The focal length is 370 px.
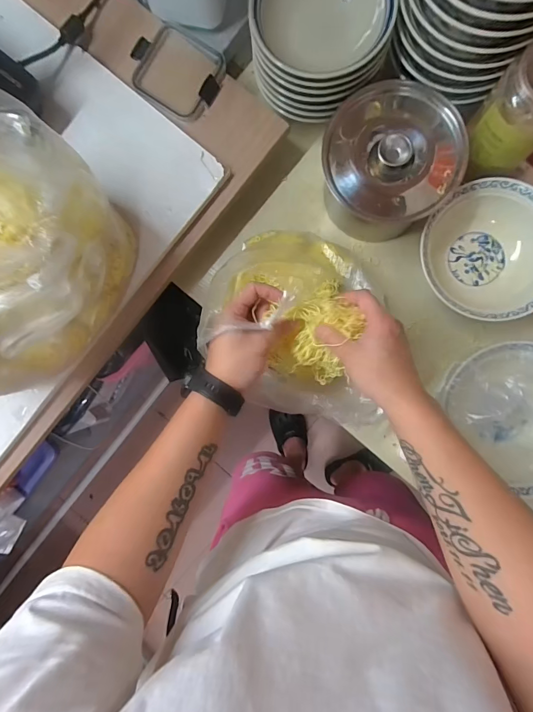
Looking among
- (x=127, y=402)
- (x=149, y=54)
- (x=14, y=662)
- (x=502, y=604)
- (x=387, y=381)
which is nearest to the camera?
(x=14, y=662)

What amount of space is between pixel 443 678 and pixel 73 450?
54.42 inches

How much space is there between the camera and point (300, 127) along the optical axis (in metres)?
0.572

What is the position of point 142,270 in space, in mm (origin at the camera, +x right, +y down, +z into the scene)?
(-174, -120, 516)

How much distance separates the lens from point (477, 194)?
1.653 feet

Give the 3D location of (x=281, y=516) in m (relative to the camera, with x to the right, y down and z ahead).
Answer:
(0.019, 0.203, 0.465)

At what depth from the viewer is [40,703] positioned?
223 millimetres

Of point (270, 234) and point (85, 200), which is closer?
point (85, 200)

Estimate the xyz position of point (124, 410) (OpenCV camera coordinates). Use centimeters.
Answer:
(-51.2, 19.8, 132.6)

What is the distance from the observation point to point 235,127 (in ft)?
1.720

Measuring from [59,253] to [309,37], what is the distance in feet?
1.464

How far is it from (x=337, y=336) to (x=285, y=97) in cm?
38.2

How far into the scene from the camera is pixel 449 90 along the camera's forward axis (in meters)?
0.491

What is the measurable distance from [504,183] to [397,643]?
1.779 ft

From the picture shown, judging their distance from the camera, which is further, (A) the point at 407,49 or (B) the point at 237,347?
(A) the point at 407,49

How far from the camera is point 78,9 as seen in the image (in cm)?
52.1

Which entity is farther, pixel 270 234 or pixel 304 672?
pixel 270 234

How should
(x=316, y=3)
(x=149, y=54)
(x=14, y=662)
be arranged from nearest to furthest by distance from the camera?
(x=14, y=662), (x=316, y=3), (x=149, y=54)

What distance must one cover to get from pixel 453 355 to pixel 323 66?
0.455 meters

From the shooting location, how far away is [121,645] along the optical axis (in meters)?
0.275

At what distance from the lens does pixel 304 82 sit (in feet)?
1.704

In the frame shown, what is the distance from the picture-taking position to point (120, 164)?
0.515m

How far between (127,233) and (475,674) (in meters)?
0.552
